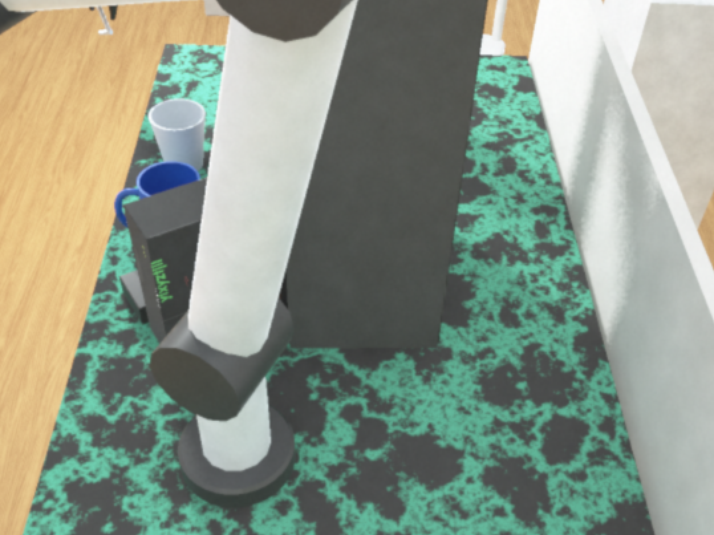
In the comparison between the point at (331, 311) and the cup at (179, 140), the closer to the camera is the point at (331, 311).
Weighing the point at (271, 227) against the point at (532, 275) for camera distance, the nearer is the point at (271, 227).
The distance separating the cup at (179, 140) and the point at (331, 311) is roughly 40.8 centimeters.
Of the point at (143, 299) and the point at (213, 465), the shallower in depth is the point at (213, 465).
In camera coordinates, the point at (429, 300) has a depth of 103.4 centimeters.
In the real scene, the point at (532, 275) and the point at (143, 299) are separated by 52.7 centimeters, point to point.
